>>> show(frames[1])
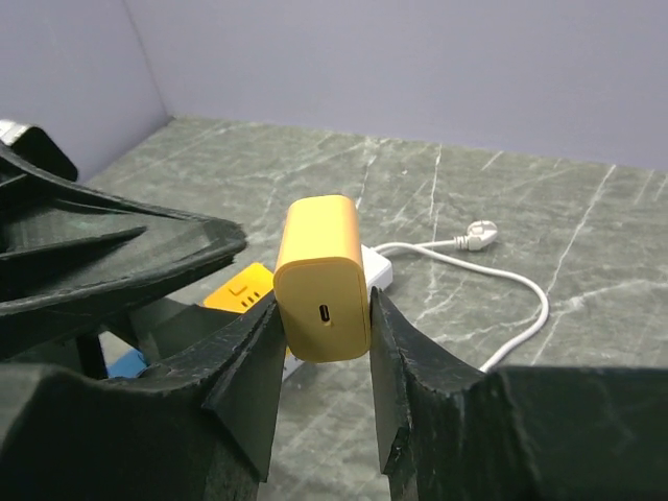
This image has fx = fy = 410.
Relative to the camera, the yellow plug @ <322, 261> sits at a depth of 11.9 cm.
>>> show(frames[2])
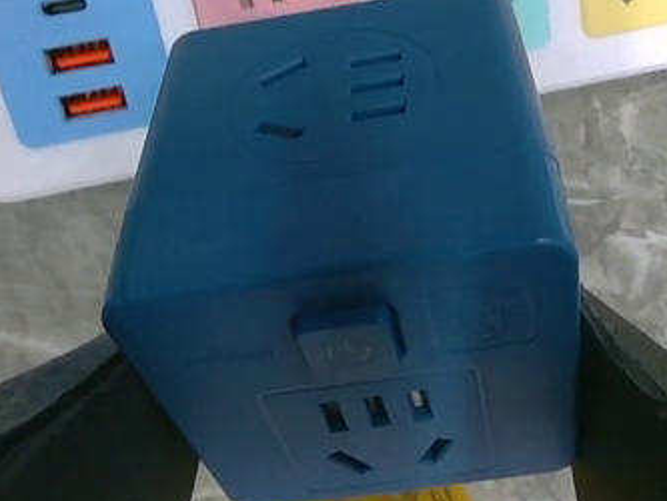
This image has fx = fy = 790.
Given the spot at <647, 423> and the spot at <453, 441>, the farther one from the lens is the spot at <453, 441>.
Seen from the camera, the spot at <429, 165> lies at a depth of 10.0 cm.
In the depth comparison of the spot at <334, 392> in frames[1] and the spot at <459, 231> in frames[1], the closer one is the spot at <334, 392> in frames[1].
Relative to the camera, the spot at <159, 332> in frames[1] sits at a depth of 22.8 cm.
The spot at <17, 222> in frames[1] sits 14.8 cm from the camera.
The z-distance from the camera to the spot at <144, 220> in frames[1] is 14.8 cm.
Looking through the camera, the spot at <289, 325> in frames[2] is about 9.9 cm away.
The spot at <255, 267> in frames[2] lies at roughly 9.6 cm from the camera.
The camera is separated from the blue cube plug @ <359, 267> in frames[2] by 9.3 cm.
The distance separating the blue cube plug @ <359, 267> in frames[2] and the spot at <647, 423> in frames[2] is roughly 3.7 cm.
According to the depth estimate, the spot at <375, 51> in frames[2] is 11.7 cm from the camera.
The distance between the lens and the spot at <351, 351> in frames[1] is 13.6 cm.
